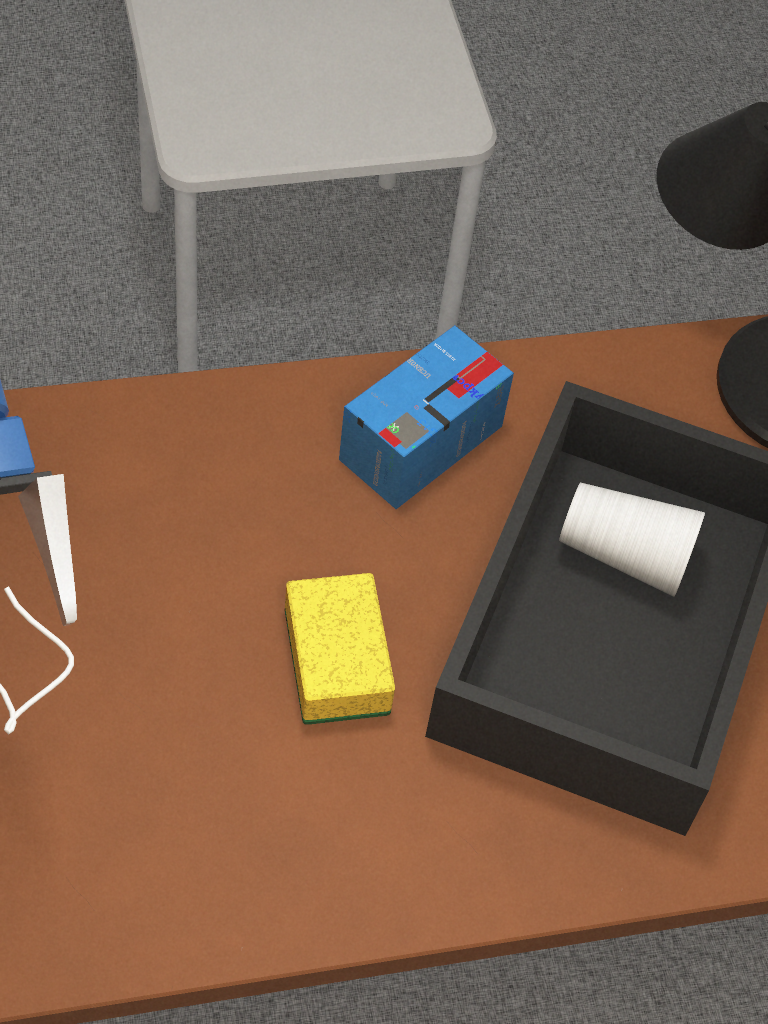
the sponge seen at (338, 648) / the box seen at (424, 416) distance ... 0.7 feet
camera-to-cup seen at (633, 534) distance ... 4.5 feet
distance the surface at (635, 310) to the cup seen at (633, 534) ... 4.9 feet
